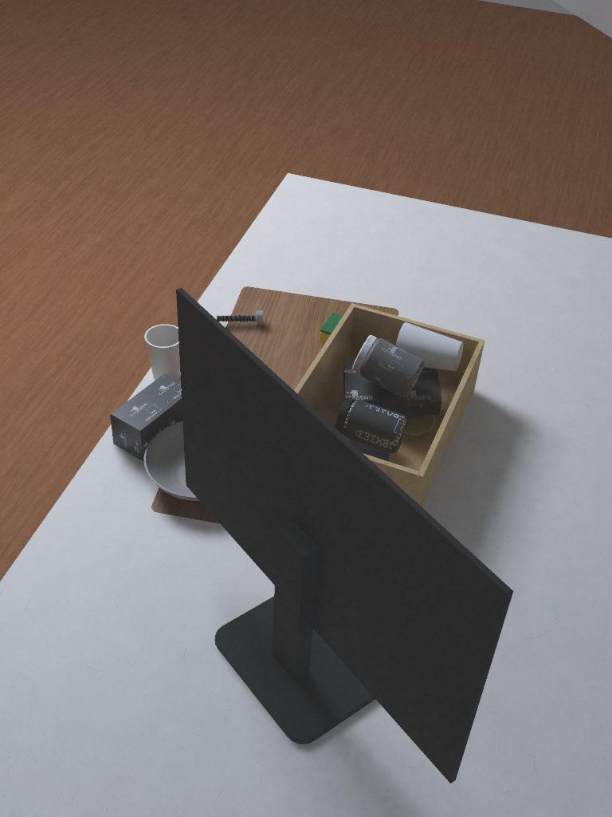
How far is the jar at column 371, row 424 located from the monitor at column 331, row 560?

0.47 m

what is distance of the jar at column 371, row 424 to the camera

1.61 m

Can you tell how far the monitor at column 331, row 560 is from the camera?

1.18 m

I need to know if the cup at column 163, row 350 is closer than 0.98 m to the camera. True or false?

false

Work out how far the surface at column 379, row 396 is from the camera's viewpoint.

1.72 m

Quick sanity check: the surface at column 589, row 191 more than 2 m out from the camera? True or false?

true

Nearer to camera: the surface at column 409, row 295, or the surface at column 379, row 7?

the surface at column 409, row 295

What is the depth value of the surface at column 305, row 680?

1.36 m

